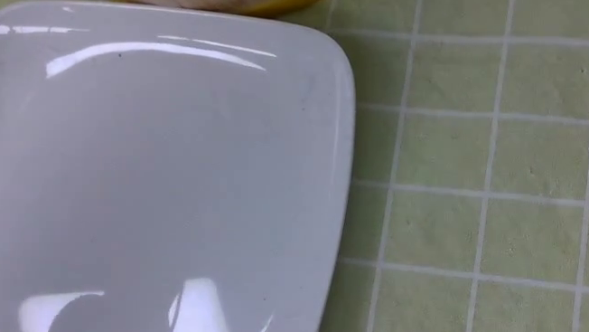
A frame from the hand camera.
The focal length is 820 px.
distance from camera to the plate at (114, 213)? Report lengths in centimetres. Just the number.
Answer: 45.3
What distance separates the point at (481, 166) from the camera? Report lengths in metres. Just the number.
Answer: 0.383
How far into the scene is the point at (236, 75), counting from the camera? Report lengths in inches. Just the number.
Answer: 17.3
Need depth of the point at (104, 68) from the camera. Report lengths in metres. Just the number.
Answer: 0.480
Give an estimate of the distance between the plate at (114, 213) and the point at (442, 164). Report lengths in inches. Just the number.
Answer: 7.0
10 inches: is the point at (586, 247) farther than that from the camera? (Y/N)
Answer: Y
